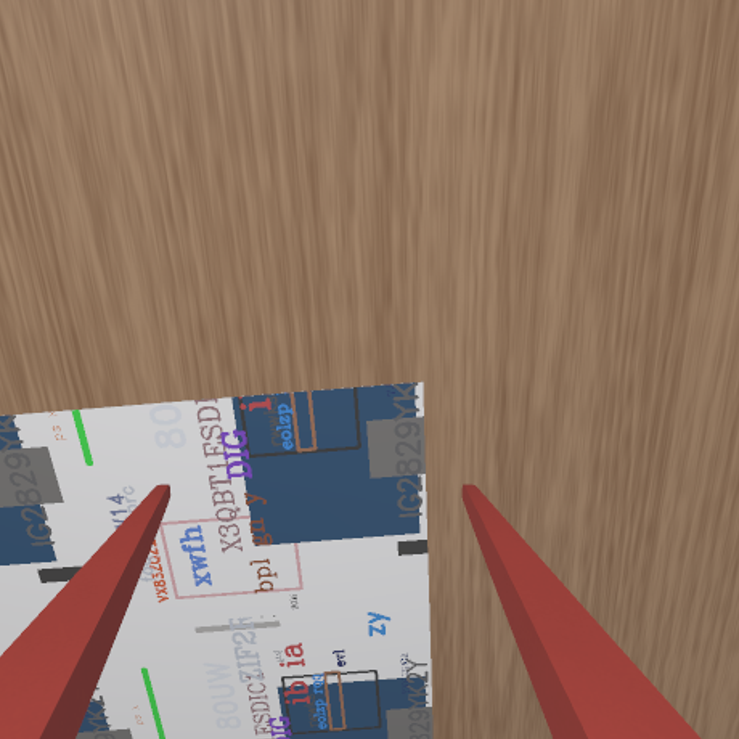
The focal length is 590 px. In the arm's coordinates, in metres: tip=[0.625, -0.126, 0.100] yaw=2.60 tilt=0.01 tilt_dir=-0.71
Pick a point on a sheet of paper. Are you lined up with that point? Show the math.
Sheet of paper: pixel (222, 604)
Where the gripper would land: (319, 407)
Gap right in the picture ≈ -0.041 m
Gap up in the picture ≈ -0.093 m
Picture right, in the arm's axes = (cos(yaw), sin(yaw)) = (cos(2.60), sin(2.60)) = (-0.857, 0.516)
Picture up, in the arm's axes = (-sin(yaw), cos(yaw)) = (-0.516, -0.857)
Move = gap right * picture right + gap up * picture up = -0.041 * (-0.857, 0.516) + (-0.093) * (-0.516, -0.857) = (0.083, 0.059) m
New position = tip + move = (0.625, -0.126) + (0.083, 0.059) = (0.708, -0.067) m
Length of the move = sqrt(0.083^2 + 0.059^2) = 0.102 m
Lined up (within 0.02 m)? 0.102 >= 0.02, so no
